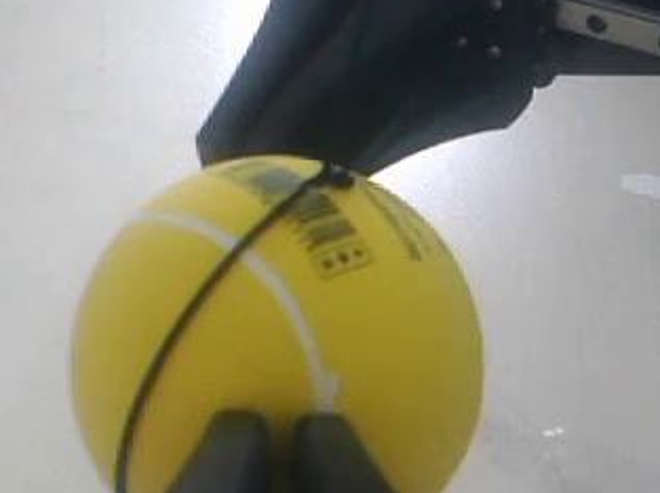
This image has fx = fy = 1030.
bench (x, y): Not found.
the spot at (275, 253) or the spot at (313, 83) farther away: The spot at (313, 83).
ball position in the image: (281, 338)
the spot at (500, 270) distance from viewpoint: 437mm.
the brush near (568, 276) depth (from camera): Not in the image.
